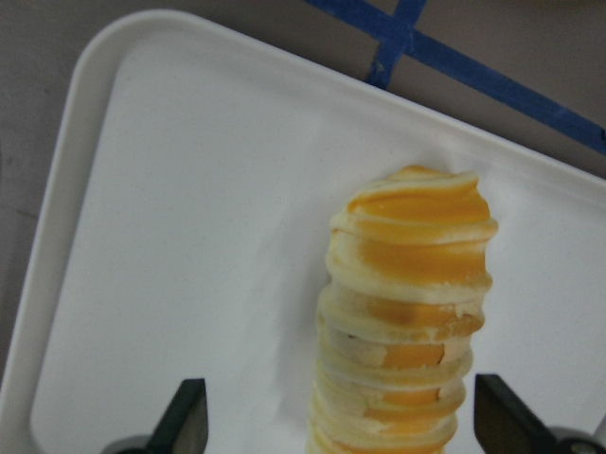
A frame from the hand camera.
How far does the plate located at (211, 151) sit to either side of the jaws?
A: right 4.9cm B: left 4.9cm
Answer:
B
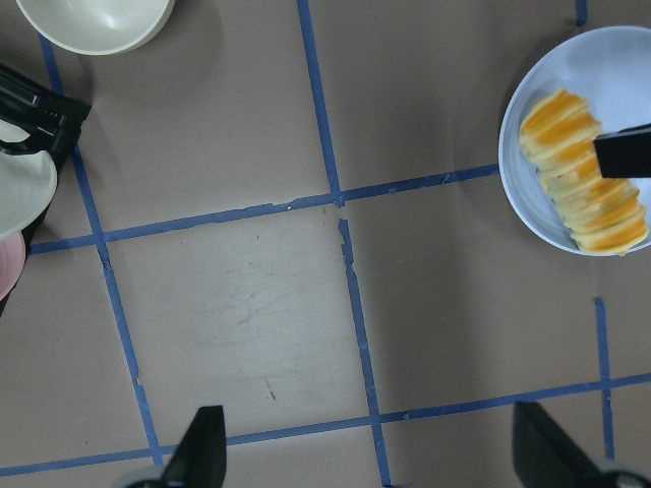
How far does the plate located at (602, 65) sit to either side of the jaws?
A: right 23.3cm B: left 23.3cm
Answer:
A
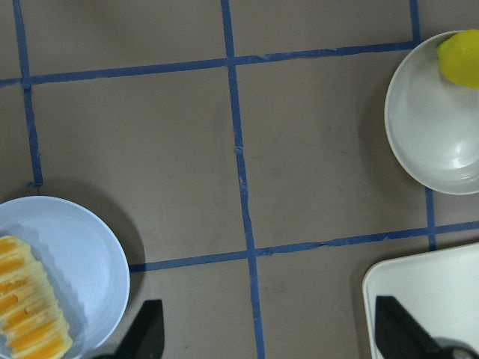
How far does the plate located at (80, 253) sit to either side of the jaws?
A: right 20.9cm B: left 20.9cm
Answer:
B
